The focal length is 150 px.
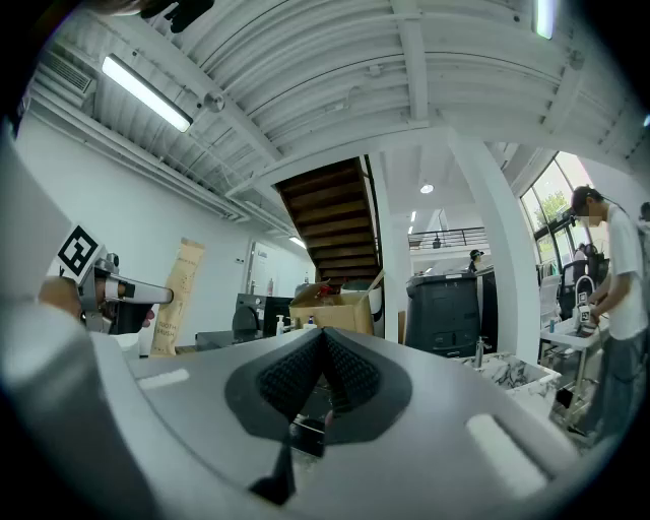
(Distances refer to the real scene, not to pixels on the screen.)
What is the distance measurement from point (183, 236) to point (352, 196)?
2.725 m

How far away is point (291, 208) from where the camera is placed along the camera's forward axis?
237.2cm

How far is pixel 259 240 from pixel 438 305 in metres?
3.437

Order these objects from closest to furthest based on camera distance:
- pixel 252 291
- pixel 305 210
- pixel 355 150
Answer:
pixel 355 150, pixel 305 210, pixel 252 291

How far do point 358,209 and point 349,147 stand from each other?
864 mm

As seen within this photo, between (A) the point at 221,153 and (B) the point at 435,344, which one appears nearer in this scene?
(B) the point at 435,344

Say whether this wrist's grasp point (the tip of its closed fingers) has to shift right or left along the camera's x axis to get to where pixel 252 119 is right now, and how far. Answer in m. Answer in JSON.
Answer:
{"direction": "left", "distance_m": 0.792}

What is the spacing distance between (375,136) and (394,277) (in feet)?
4.367

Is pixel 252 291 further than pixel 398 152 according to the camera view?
No

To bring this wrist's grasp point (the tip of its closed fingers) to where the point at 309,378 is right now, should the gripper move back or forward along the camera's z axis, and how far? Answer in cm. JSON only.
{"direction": "back", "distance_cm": 1.9}

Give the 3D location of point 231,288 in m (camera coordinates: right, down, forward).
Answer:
(-1.832, 0.639, 2.645)

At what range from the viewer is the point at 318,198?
2.125 meters

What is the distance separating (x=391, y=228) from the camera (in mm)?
1177

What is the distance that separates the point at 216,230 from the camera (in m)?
2.486

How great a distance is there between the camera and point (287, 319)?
3.479ft

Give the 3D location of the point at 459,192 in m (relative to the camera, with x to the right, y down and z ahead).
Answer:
(4.959, -2.361, 4.429)

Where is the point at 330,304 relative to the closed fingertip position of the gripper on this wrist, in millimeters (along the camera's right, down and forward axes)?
(43, 374, 1210)

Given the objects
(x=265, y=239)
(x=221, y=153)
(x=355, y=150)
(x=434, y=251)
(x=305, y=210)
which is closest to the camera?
(x=355, y=150)

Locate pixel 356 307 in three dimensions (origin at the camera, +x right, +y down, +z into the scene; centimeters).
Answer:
(18.6, 31.5, 90.2)

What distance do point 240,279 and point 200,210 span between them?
1508 millimetres

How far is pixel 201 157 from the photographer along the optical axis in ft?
5.230

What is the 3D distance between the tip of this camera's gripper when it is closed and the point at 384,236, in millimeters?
1196

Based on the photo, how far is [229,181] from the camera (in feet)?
6.940

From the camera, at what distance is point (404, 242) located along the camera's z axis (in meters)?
2.166

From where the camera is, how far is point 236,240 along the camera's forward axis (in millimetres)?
2842

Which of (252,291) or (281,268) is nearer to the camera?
(252,291)

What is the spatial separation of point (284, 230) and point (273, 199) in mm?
1059
